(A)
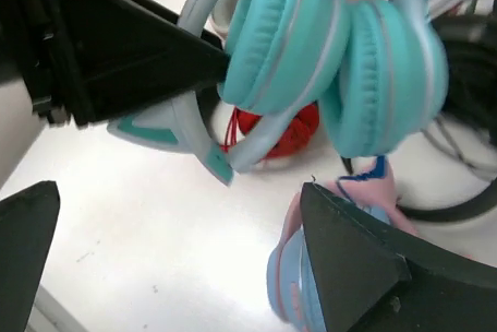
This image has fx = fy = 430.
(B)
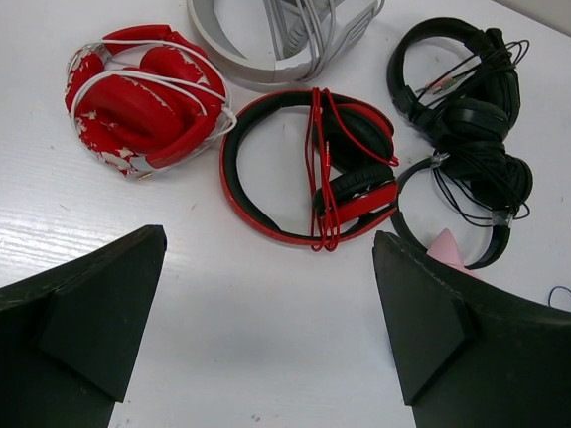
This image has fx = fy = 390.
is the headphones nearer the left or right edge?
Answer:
left
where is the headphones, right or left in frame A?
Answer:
right
